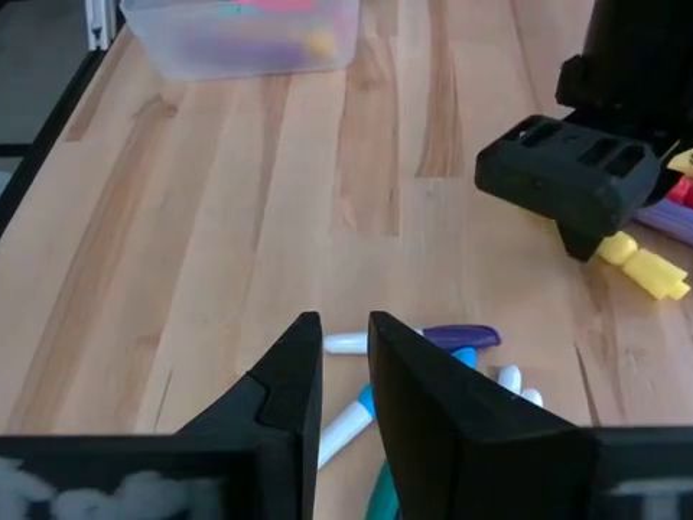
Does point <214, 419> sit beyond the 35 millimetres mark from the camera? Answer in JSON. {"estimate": true}
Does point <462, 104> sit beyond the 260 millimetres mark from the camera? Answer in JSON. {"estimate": true}
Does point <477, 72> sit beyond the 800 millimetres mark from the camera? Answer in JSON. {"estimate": false}
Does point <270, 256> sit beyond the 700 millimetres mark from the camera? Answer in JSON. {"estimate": false}
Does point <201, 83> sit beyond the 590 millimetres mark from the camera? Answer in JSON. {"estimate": false}
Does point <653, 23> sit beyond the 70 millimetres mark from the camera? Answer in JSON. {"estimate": true}
